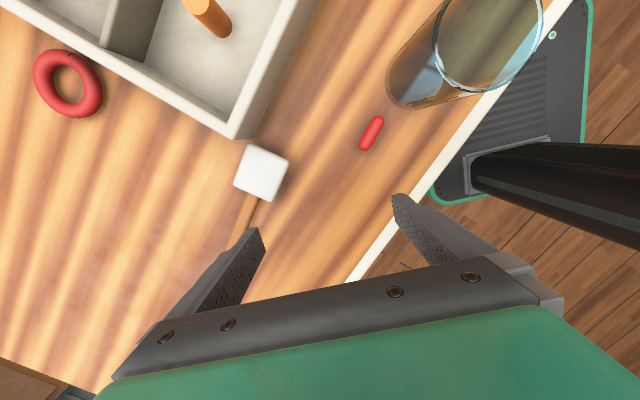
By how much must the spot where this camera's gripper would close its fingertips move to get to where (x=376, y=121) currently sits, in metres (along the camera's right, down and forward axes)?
(0.045, -0.089, 0.012)

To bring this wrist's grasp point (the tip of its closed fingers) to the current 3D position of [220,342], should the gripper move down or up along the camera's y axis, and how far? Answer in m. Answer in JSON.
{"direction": "down", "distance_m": 0.019}

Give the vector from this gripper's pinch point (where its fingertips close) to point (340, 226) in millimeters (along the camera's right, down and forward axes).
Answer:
(17, 8, 53)

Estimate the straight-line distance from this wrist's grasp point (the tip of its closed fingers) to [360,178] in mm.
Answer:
66

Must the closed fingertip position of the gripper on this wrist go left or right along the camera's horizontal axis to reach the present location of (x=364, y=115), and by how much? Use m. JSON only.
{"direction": "right", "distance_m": 0.036}

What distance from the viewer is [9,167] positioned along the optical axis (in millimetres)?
228

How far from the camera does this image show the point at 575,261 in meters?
1.07

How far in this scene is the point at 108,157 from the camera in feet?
0.73

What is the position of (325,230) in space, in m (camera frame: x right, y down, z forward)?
(0.006, 0.033, 0.239)

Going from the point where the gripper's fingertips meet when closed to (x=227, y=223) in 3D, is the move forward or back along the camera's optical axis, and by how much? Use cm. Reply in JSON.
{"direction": "forward", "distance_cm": 5.5}

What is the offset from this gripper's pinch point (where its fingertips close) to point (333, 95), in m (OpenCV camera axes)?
(0.007, -0.114, 0.017)

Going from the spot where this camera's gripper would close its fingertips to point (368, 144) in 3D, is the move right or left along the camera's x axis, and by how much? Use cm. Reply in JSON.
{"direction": "right", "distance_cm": 3.9}

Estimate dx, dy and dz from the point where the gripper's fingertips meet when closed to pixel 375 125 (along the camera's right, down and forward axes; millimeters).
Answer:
(44, -85, 13)

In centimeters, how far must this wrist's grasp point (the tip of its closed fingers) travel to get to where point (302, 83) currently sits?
12.6

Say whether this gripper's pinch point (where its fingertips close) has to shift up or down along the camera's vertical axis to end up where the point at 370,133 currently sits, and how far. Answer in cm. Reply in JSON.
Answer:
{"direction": "up", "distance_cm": 7.9}

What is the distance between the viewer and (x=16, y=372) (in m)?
1.19

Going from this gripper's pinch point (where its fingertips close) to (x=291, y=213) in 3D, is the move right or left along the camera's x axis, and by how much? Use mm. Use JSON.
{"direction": "left", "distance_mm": 35}

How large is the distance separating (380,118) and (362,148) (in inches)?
1.15
